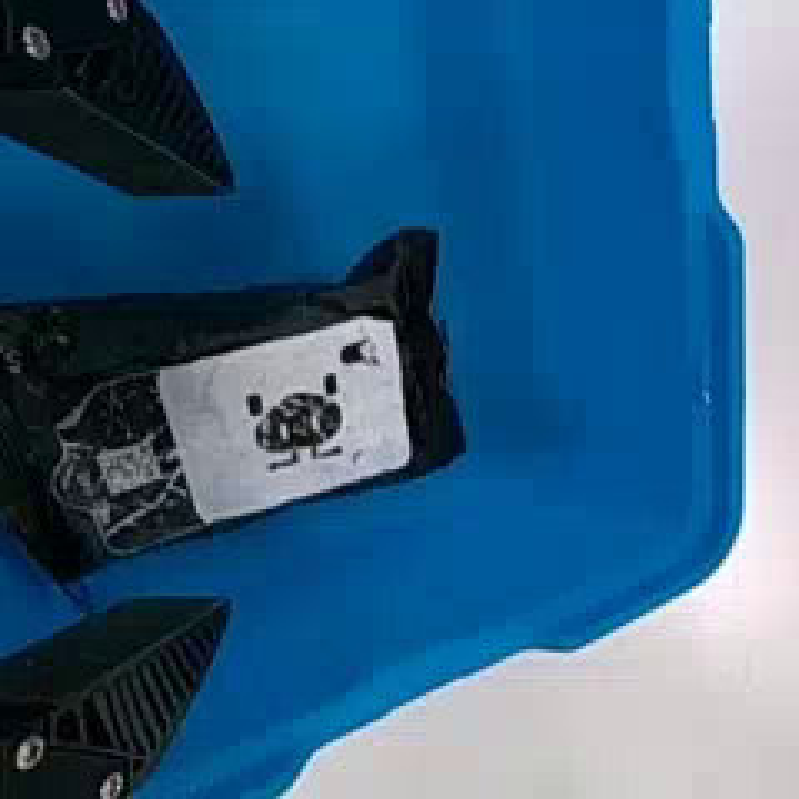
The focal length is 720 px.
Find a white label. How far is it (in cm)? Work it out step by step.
Pixel: (284, 407)
Opposite edges: (180, 448), (399, 391)
Apparent size = sqrt((399 - 180)^2 + (448 - 391)^2) = 226 px
True size ≈ 6.3 cm
Depth = focal length * true size / apparent size = 720 * 6.3 / 226 = 20.1 cm
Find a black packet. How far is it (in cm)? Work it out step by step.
Pixel: (161, 414)
Opposite edges: (169, 296), (211, 532)
Apparent size = sqrt((211 - 169)^2 + (532 - 296)^2) = 240 px
True size ≈ 6.8 cm
Depth = focal length * true size / apparent size = 720 * 6.8 / 240 = 20.4 cm
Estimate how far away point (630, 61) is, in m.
0.204
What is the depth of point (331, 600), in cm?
23.7
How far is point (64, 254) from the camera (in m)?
0.203
